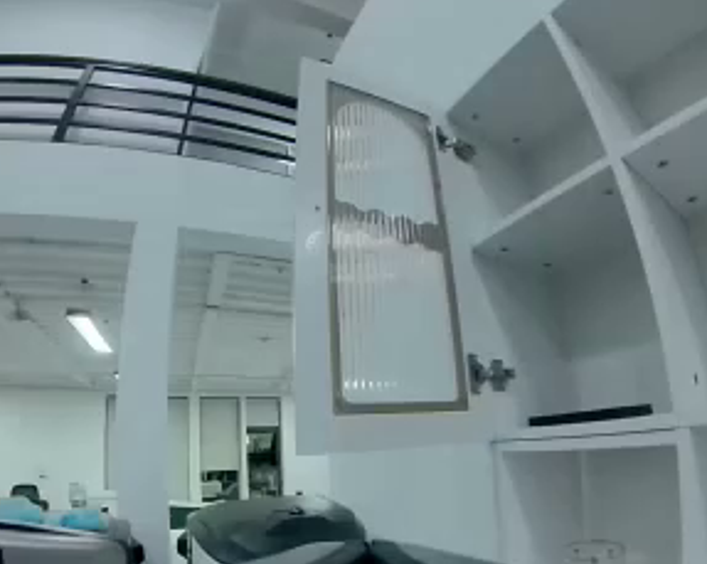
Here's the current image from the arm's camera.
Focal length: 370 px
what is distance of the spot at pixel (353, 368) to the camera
0.45 metres
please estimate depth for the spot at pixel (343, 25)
3.22 metres
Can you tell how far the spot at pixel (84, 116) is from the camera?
2.07 metres
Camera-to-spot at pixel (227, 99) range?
2.54 metres
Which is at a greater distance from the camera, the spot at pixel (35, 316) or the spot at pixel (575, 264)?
the spot at pixel (35, 316)
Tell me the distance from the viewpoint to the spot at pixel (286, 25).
3.23 metres
